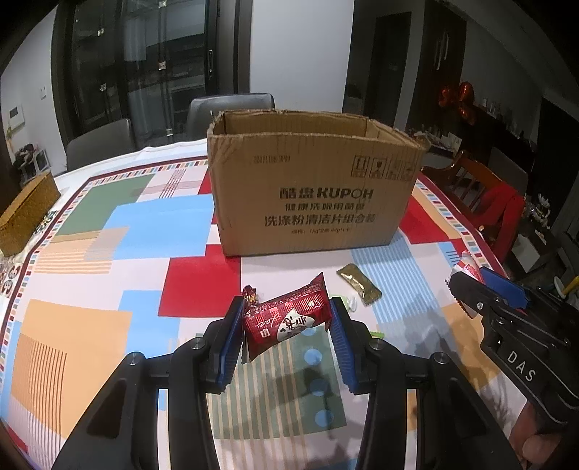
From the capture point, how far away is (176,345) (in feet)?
0.615

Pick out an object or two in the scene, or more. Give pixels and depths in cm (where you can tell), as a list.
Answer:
- gold sachet [358, 287]: 24.3 cm
- woven basket [25, 213]
- open cardboard box [315, 203]: 22.7 cm
- green packet [376, 333]
- red snack packet [286, 320]: 10.4 cm

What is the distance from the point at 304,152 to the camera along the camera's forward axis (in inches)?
7.33

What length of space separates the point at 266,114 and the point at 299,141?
145 millimetres

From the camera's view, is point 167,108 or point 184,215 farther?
point 167,108

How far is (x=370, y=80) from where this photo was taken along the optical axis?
248.0 centimetres

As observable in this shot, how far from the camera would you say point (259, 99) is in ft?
2.530

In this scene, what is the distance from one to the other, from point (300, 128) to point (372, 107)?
131.45 inches

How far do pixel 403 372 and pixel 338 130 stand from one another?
0.335m

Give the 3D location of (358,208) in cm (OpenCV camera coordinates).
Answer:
(8.1, -4.2, 24.1)

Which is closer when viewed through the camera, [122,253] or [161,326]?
[161,326]

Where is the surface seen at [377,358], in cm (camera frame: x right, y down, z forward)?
(3.3, 4.1, 6.9)

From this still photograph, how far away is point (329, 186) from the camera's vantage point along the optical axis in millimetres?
215

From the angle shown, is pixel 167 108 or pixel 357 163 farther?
pixel 167 108

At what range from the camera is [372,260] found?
11.14 inches

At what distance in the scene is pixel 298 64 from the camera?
3.217 feet

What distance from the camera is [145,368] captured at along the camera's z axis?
0.061 m

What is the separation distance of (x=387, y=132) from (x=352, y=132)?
6.5cm
